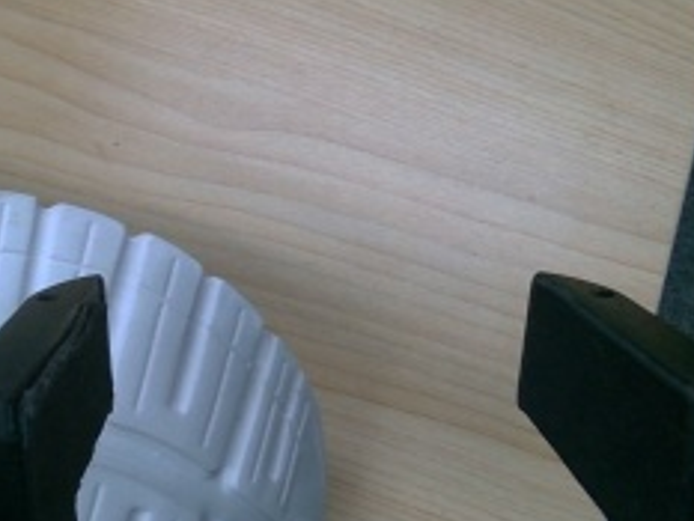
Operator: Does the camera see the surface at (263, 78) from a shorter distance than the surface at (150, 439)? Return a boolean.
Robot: false
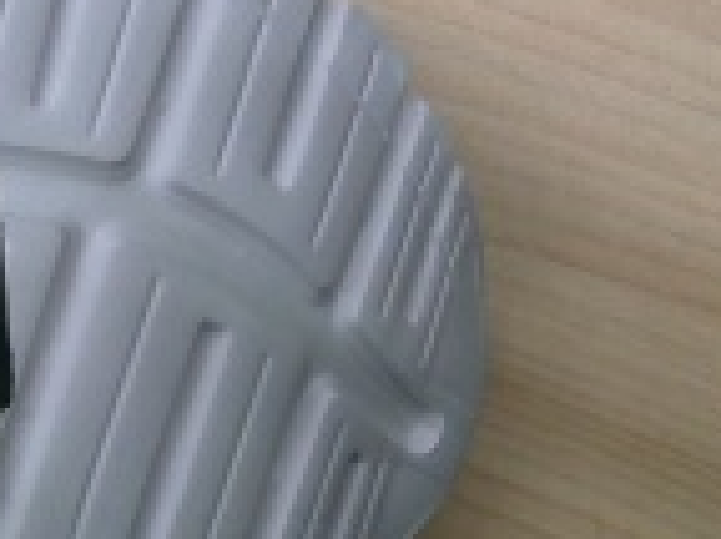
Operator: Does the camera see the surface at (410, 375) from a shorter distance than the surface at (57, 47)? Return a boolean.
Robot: false
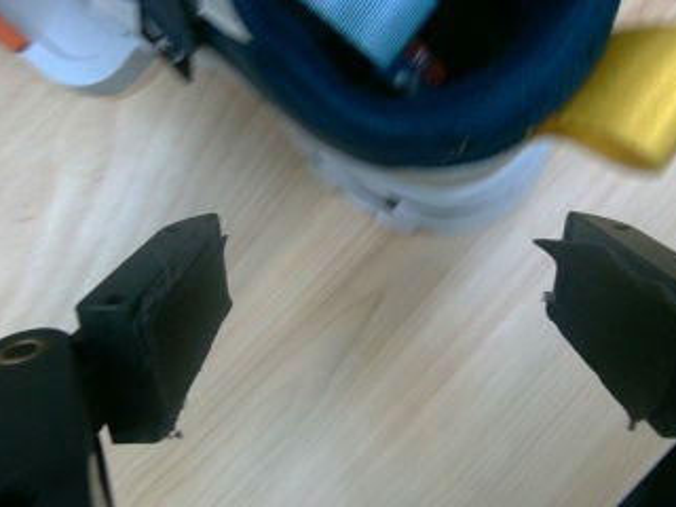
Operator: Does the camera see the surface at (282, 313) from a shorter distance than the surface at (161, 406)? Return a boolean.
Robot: false
